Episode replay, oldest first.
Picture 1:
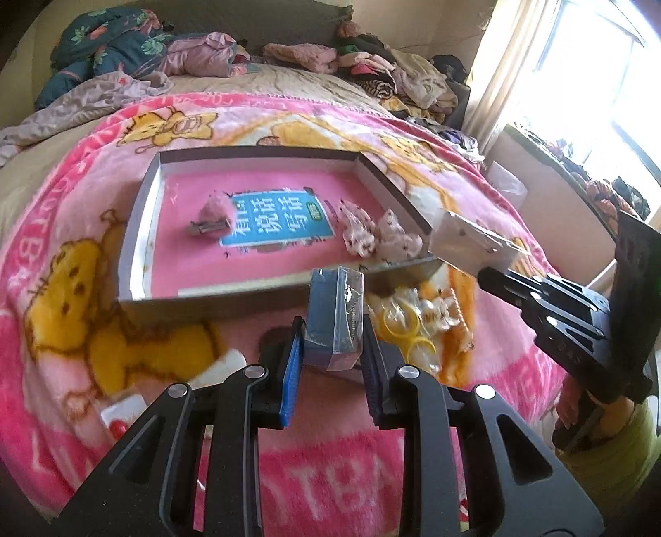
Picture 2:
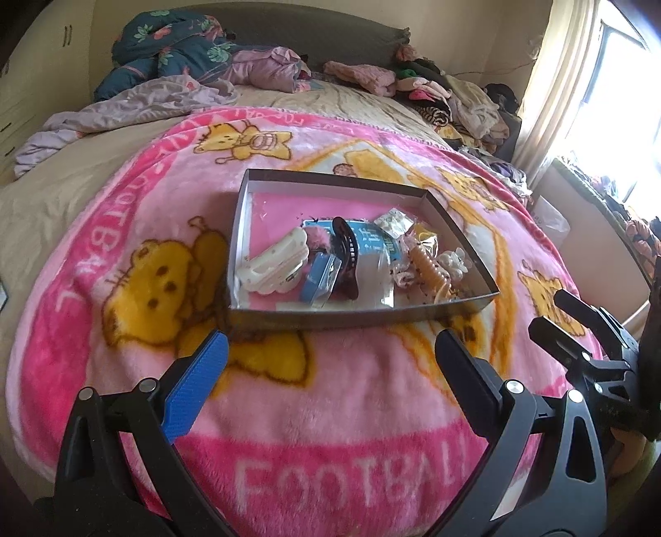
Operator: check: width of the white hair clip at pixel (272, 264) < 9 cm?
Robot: yes
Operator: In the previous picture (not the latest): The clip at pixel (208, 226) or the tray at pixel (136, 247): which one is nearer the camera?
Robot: the tray
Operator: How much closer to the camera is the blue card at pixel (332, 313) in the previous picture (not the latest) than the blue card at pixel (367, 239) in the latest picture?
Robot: 22.0 cm
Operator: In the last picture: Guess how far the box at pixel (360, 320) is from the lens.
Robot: 22.0 cm
